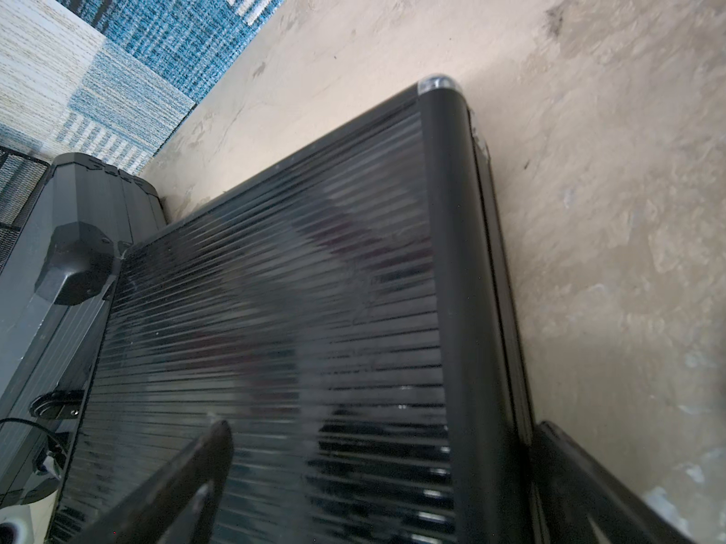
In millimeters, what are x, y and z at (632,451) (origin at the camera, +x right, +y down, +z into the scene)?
(100, 62, 106)

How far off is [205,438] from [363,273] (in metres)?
0.076

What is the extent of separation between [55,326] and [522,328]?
1.194 ft

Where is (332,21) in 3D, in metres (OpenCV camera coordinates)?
(-0.028, -0.225, 0.296)

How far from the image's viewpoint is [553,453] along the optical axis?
82mm

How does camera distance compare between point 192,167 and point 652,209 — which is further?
point 192,167

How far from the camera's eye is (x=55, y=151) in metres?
0.518

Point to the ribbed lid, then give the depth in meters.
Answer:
[283,329], 0.155 meters

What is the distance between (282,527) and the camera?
125 mm

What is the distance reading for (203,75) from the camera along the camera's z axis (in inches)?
17.93

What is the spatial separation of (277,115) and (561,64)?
0.253 meters

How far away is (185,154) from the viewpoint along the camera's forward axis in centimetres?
43.3

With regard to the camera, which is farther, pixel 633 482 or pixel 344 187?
pixel 344 187

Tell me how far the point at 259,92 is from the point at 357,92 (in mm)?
158

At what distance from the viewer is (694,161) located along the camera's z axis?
11.3cm

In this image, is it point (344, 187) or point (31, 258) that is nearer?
point (344, 187)

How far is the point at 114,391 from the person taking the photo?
249 millimetres

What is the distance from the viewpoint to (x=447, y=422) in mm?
96
